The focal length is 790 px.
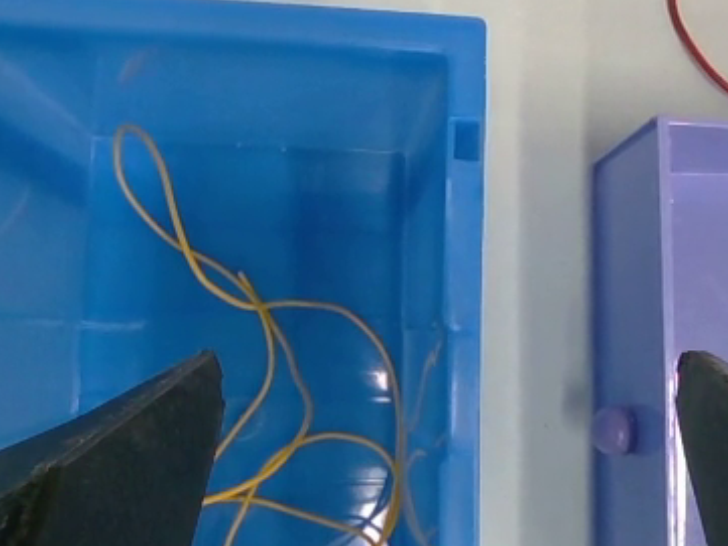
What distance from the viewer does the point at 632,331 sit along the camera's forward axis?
287 mm

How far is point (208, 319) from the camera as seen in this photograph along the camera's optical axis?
0.321m

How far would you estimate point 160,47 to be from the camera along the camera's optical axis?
0.229m

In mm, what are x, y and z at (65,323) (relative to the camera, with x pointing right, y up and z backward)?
(-109, -19, -302)

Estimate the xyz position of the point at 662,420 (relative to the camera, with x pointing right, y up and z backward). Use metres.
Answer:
(0.102, -0.050, -0.259)

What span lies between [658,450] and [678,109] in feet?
0.526

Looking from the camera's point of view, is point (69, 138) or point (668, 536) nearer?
point (668, 536)

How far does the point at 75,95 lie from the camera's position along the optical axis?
274mm

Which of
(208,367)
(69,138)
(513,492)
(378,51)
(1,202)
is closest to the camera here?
(208,367)

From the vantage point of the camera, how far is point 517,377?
327 mm

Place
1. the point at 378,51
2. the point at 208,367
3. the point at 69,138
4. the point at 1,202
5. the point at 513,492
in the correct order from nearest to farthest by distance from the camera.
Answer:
the point at 208,367
the point at 378,51
the point at 1,202
the point at 69,138
the point at 513,492

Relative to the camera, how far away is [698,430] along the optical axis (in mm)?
129

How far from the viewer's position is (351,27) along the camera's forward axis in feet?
0.728

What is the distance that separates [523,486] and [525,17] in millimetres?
202

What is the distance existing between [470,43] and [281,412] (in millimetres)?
167

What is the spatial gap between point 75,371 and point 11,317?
0.061 metres

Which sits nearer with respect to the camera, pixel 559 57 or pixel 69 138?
pixel 69 138

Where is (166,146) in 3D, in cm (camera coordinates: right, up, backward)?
(-7.8, 5.1, -32.4)

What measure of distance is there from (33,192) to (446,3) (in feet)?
0.600

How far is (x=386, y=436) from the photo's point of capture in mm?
318

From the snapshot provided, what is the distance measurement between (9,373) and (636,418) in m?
0.212

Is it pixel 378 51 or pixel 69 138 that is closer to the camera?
pixel 378 51

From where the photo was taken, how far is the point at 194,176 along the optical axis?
32.5 cm
